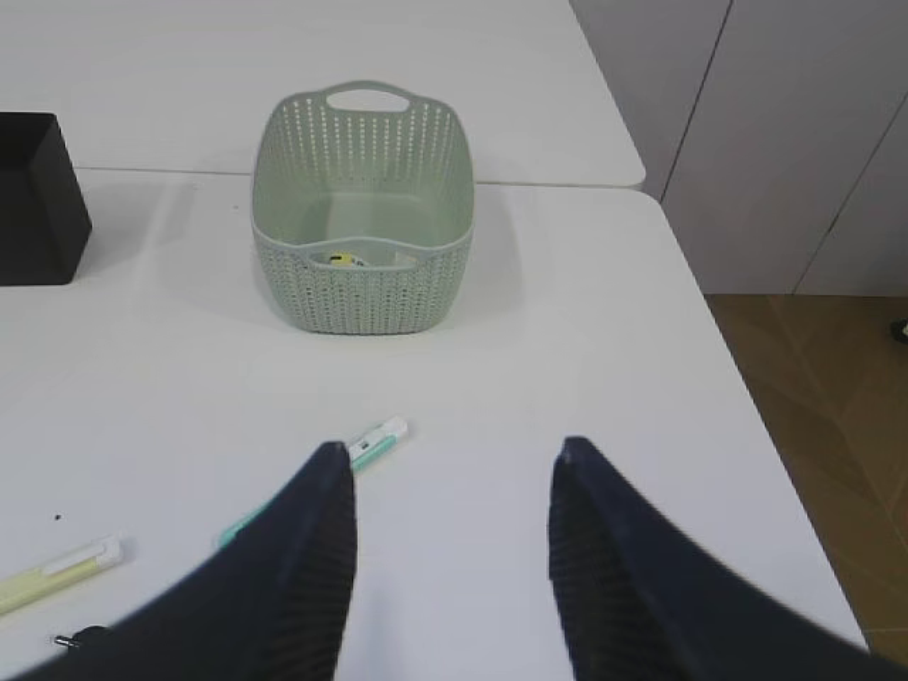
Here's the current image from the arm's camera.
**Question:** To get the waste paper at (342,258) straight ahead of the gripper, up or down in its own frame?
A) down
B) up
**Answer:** A

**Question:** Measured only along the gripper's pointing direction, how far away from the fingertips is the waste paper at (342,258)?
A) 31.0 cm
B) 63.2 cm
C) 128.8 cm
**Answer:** A

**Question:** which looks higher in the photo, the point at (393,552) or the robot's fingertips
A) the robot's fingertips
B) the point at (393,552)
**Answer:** A

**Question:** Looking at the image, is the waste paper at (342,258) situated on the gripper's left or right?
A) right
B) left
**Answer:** B

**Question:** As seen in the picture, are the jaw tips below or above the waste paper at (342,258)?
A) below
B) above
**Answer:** A

